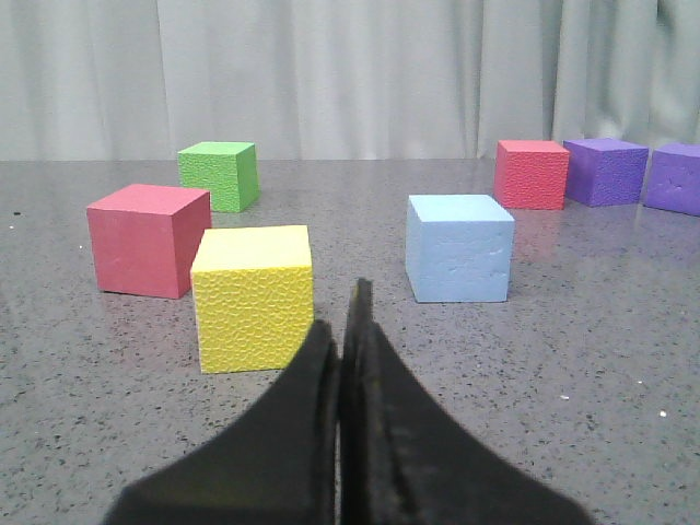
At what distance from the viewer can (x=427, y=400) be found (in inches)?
3.39

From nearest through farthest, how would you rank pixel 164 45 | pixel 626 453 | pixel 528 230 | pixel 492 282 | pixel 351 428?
1. pixel 351 428
2. pixel 626 453
3. pixel 492 282
4. pixel 528 230
5. pixel 164 45

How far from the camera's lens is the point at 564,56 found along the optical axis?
74.8 cm

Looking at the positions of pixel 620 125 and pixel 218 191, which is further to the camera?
pixel 620 125

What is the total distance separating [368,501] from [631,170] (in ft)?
1.886

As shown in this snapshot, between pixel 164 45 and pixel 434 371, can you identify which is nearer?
pixel 434 371

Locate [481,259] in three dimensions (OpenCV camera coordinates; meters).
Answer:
(0.086, 0.014, 0.351)

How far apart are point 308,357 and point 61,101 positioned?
2.573 ft

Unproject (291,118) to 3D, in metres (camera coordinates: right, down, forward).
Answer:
(-0.085, -0.170, 0.764)

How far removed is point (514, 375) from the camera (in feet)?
0.928

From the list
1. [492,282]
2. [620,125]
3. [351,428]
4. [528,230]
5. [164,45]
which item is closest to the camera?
[351,428]

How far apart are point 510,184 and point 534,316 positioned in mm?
236

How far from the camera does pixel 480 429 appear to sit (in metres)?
0.244

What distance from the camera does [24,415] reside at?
253 millimetres

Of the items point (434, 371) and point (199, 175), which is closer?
point (434, 371)

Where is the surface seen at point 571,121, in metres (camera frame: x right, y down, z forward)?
(0.319, -0.168, 0.782)

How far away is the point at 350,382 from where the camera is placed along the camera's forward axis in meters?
0.104

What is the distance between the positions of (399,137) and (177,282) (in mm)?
493

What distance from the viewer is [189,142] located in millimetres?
771

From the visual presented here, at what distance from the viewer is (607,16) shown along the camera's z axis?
750mm

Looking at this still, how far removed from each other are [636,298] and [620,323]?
4.3cm

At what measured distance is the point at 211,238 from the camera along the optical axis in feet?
0.994
